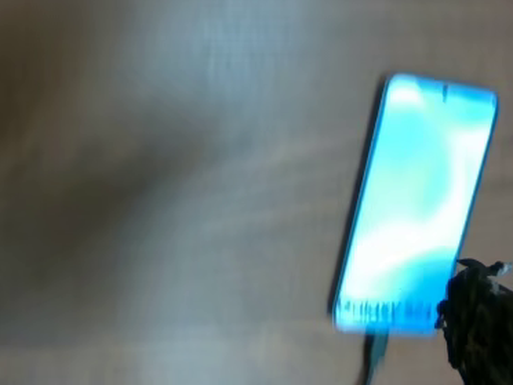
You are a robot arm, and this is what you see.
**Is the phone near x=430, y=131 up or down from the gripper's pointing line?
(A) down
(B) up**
(A)

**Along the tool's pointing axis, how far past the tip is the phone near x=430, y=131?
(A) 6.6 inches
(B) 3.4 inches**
(A)

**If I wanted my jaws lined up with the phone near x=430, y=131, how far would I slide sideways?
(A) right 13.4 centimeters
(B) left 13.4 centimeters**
(A)

